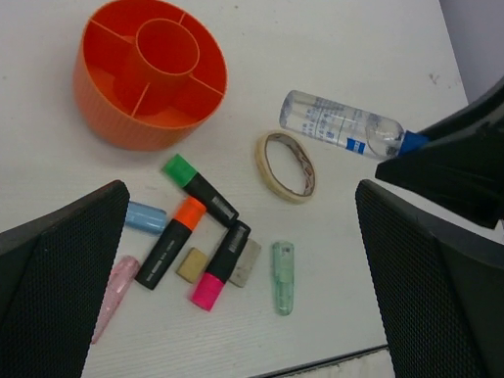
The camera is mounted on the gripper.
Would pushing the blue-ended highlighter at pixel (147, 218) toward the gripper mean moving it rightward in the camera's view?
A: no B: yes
B: yes
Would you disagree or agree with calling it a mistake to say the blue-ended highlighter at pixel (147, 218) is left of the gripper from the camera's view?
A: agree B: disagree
B: disagree
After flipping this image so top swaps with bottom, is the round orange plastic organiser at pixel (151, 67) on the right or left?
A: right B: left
B: left
